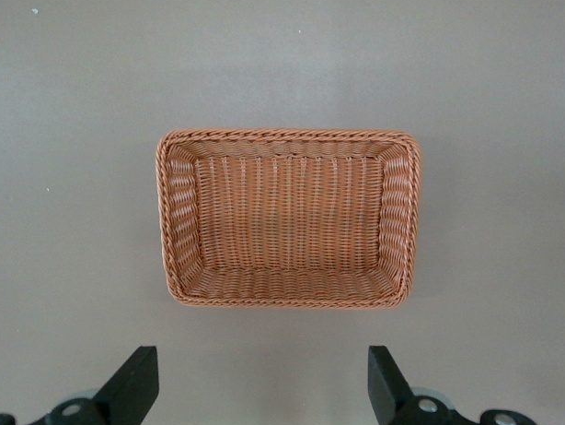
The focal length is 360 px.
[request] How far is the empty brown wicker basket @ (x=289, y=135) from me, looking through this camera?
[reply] About 0.45 m.
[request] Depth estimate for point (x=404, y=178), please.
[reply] About 0.47 m.
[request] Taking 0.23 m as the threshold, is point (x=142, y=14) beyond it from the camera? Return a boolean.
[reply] True
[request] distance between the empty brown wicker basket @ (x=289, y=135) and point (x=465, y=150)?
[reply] About 0.26 m.
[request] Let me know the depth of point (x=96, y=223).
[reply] About 0.55 m.
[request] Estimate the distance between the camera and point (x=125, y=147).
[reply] About 0.52 m.
